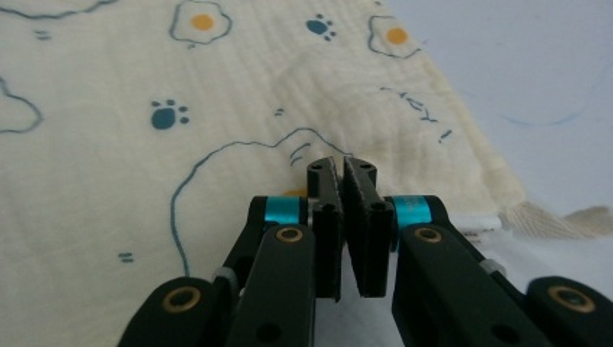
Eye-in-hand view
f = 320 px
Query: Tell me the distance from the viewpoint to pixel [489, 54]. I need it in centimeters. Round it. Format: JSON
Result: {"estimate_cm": 16}
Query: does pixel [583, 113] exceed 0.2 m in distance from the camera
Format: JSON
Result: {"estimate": false}
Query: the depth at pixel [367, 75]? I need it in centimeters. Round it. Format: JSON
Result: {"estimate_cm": 14}
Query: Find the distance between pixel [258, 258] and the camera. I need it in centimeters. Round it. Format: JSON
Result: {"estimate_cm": 6}
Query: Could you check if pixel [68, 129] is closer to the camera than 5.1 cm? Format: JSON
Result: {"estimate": false}
